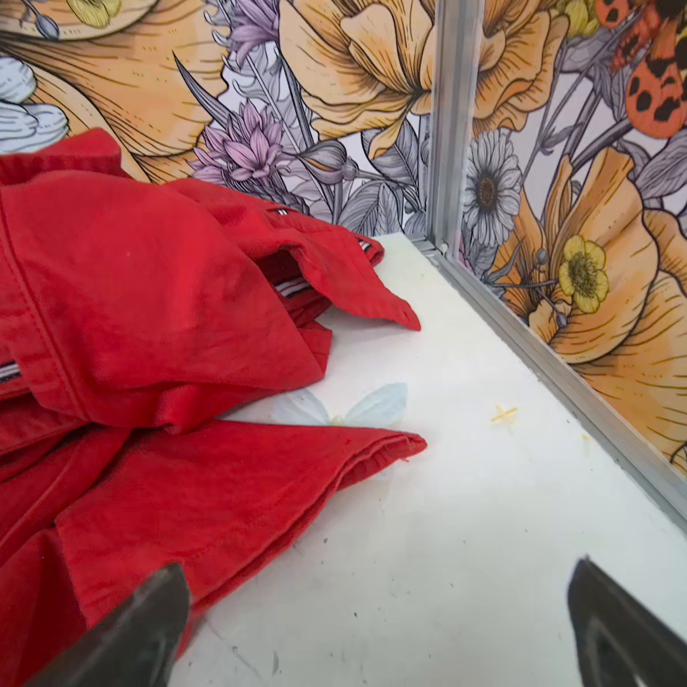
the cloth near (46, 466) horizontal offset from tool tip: left 14.9cm
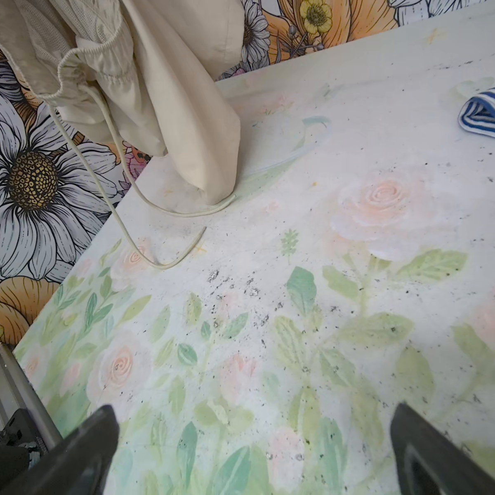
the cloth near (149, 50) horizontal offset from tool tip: left 10.7cm
